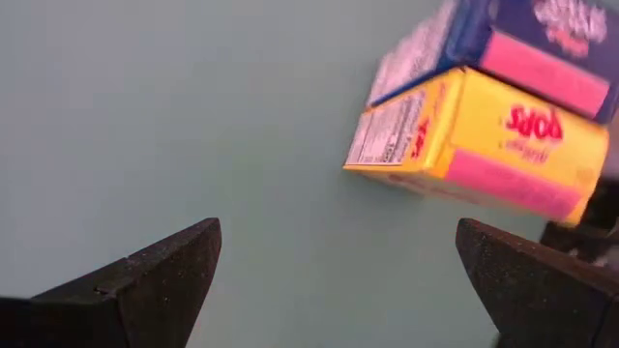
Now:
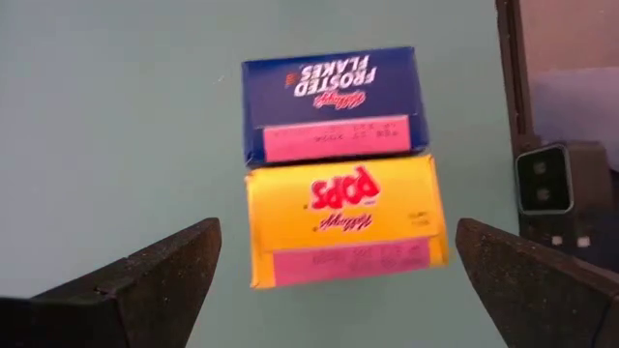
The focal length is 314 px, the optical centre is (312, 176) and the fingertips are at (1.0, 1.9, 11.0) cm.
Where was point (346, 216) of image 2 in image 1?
[529, 146]
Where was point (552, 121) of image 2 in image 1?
out of view
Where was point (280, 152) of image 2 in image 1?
[497, 62]
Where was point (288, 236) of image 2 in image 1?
[475, 140]
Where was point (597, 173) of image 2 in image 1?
out of view
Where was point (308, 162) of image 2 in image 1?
[507, 85]
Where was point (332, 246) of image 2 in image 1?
[506, 165]
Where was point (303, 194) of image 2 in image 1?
[502, 110]
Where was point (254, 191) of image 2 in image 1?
[463, 87]
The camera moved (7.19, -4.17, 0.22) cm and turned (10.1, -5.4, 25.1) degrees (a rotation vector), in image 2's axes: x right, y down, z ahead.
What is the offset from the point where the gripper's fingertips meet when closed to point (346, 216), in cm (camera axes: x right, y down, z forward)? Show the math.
Match in image 1: (529, 146)
Lens distortion: small
Without the rotation = (529, 146) rotated by (-10.1, 5.4, -25.1) degrees = (544, 100)
Shift in x = 544 - 346 = 198 px
Pixels from centre = 544 - 312 = 232 px
Depth = (focal length * move right - pixels from centre * move ahead) / shift = (314 * 7.19 - 232 * 0.22) / 198 = (2257.66 - 51.04) / 198 = 2206.62 / 198 = 11.1 cm
Right of the camera = (x - centre x) * depth / focal length = (346 - 312) * 11.1 / 314 = 1.2 cm
Down from the camera = (y - centre y) * depth / focal length = (216 - 176) * 11.1 / 314 = 1.4 cm
Offset = (right, down, depth) - fingertips = (1.2, 1.4, 11.1) - (1.0, 1.9, 11.0) = (0.2, -0.5, 0.1) cm
Is that point where the fingertips would close? yes
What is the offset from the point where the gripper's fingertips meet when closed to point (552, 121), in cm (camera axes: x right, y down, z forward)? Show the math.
Match in image 1: out of view, so can't triangulate
Estimated depth ≈ 24.6 cm
Right of the camera ≈ 19.1 cm
Down from the camera ≈ -4.4 cm
Offset = (right, down, depth) - fingertips = (19.1, -4.4, 24.6) - (1.0, 1.9, 11.0) = (18.1, -6.3, 13.6) cm
Is that point where the fingertips would close? no
